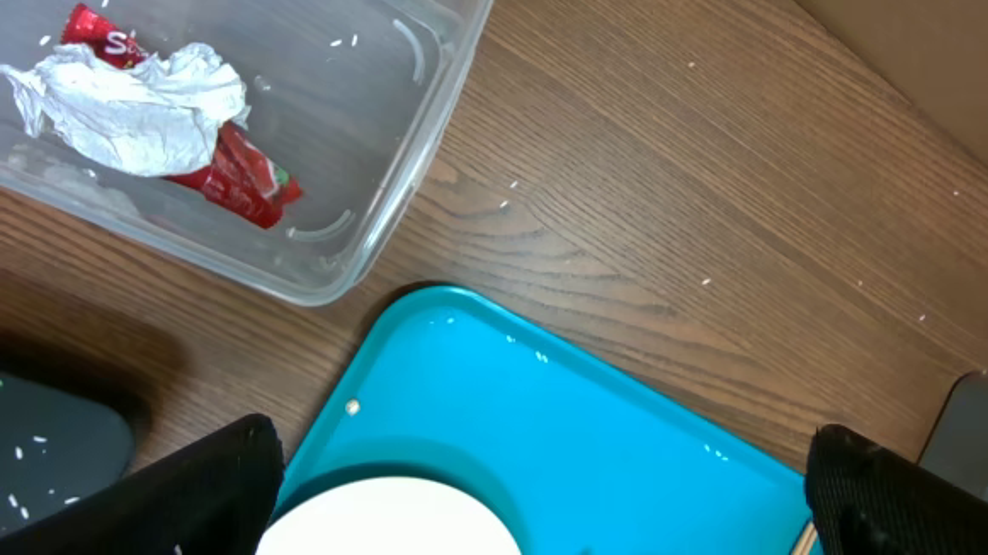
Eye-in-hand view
Gripper needs to line up with the red wrapper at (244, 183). Right or left? left
Say left or right: where is the gripper relative to the teal tray at (497, 416) in the picture? right
For reaching the teal tray at (497, 416), does the tissue go up or down in the picture? down
With respect to the teal tray at (497, 416), is the tissue on the right or the left as seen in the photo? left
To get the red wrapper onto the teal tray at (497, 416), is the required image direction down or up? down
